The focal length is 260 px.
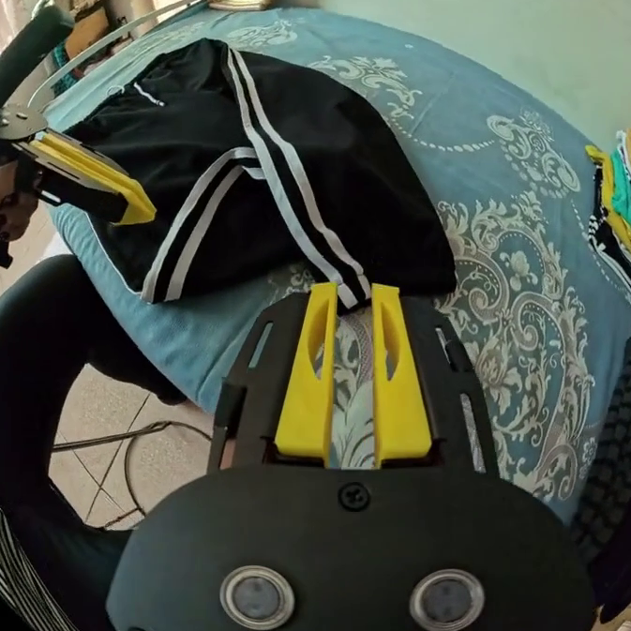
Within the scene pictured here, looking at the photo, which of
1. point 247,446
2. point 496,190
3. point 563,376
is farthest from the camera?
point 496,190

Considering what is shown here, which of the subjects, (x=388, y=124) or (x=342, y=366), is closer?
(x=342, y=366)

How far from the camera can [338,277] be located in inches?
8.36

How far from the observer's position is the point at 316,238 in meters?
0.210

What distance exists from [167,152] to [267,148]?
7.10 inches

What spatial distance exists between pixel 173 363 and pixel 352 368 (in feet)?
0.520

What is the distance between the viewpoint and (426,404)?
0.222ft

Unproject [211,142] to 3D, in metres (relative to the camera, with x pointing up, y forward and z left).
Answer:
(0.215, 0.283, 0.142)

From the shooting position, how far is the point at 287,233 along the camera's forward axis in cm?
24.0

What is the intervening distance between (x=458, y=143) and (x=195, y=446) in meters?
0.876

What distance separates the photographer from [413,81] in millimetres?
345

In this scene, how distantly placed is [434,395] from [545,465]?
265mm

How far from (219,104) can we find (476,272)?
1.352ft

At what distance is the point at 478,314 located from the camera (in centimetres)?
22.9

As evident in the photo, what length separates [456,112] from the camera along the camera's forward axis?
0.322 m

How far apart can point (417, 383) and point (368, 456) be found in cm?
15.4

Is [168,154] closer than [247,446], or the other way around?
[247,446]

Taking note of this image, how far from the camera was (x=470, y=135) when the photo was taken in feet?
1.003

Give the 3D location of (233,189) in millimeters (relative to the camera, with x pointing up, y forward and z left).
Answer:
(123, 241, 85)

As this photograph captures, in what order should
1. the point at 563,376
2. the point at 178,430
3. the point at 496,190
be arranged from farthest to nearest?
the point at 178,430 > the point at 496,190 > the point at 563,376

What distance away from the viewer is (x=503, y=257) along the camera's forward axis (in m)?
0.246

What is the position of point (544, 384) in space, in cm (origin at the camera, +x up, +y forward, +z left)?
(-8.0, 20.6, -23.9)

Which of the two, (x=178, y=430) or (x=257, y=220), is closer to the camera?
(x=257, y=220)
